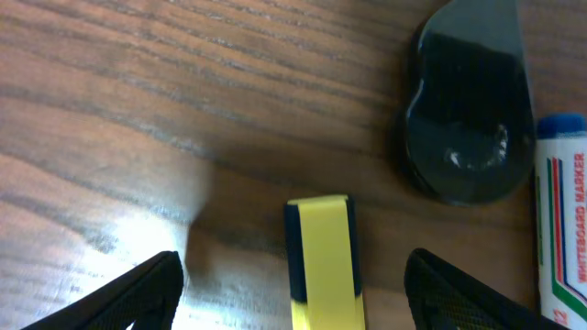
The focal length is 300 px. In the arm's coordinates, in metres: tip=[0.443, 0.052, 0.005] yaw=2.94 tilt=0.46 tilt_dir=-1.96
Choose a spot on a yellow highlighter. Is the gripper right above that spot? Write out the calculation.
Yellow highlighter: pixel (321, 227)
Where the gripper would land: (289, 271)
Gap right in the picture ≈ 0.009 m
Gap up in the picture ≈ 0.014 m
Picture right, in the arm's axes = (cos(yaw), sin(yaw)) = (cos(2.94), sin(2.94)) = (-0.980, 0.200)
Picture up, in the arm's axes = (-sin(yaw), cos(yaw)) = (-0.200, -0.980)
Move = gap right × picture right + gap up × picture up = 0.009 × (-0.980, 0.200) + 0.014 × (-0.200, -0.980) = (-0.012, -0.012) m
Goal = tip + move = (0.443, 0.052) + (-0.012, -0.012) = (0.431, 0.040) m
Length of the move = √((-0.012)² + (-0.012)²) = 0.017 m
Lined up (within 0.02 m)? 0.017 < 0.02, so yes
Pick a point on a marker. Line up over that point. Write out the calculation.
Marker: pixel (561, 152)
Where the gripper would land: (289, 271)
Gap right in the picture ≈ 0.095 m
Gap up in the picture ≈ 0.039 m
Picture right, in the arm's axes = (cos(yaw), sin(yaw)) = (cos(2.94), sin(2.94)) = (-0.980, 0.200)
Picture up, in the arm's axes = (-sin(yaw), cos(yaw)) = (-0.200, -0.980)
Move = gap right × picture right + gap up × picture up = 0.095 × (-0.980, 0.200) + 0.039 × (-0.200, -0.980) = (-0.101, -0.019) m
Goal = tip + move = (0.443, 0.052) + (-0.101, -0.019) = (0.342, 0.033) m
Length of the move = √((-0.101)² + (-0.019)²) = 0.103 m
Lined up before the move (within 0.02 m)? 0.103 ≥ 0.02, so no
